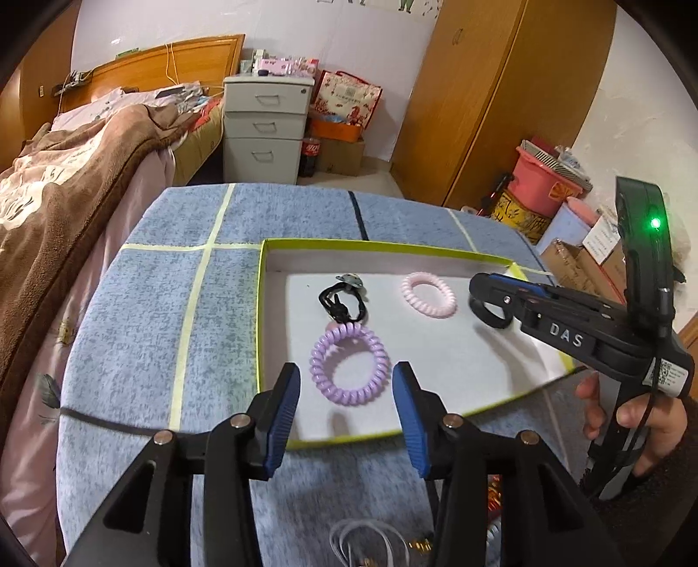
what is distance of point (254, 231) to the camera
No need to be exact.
10 inches
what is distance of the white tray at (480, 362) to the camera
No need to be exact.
8 inches
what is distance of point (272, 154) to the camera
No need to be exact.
44 inches
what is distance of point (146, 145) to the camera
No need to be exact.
17 inches
